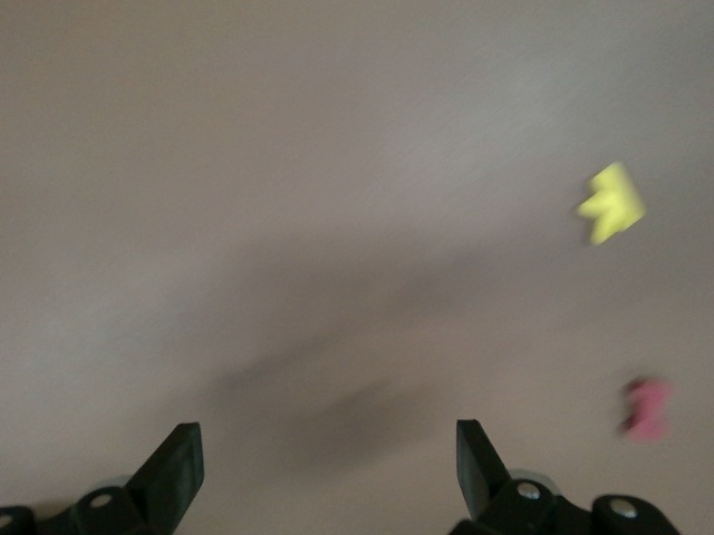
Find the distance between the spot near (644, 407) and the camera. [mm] Around 247 mm
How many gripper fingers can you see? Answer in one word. Two
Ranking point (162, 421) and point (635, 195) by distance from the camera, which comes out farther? Point (162, 421)
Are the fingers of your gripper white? No, they're black.
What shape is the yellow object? It looks like a chunky arrow or a letter E, with stubby points on its left side.
